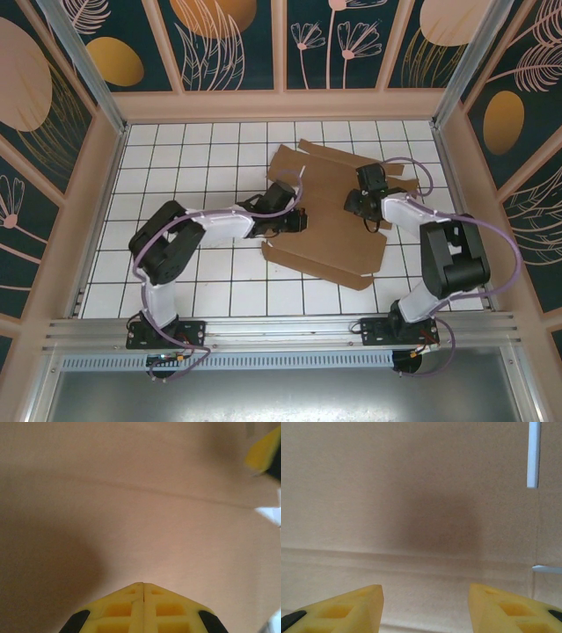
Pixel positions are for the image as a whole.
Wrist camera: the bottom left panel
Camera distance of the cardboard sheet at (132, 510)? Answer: 13.3 cm
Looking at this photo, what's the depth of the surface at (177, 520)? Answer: 15.8 cm
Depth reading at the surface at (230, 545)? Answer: 20.0 cm
